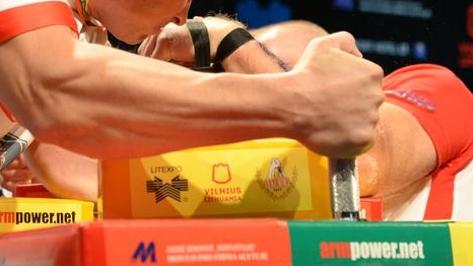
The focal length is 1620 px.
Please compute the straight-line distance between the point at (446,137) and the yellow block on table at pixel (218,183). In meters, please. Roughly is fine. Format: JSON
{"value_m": 0.6}
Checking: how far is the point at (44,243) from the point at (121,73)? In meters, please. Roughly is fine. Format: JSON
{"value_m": 0.2}
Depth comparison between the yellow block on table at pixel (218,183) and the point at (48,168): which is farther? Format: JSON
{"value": "point at (48,168)"}
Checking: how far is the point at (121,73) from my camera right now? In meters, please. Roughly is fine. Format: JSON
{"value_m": 1.6}
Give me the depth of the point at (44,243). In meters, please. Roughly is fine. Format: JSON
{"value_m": 1.5}
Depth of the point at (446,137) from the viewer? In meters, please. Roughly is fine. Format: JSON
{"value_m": 2.3}
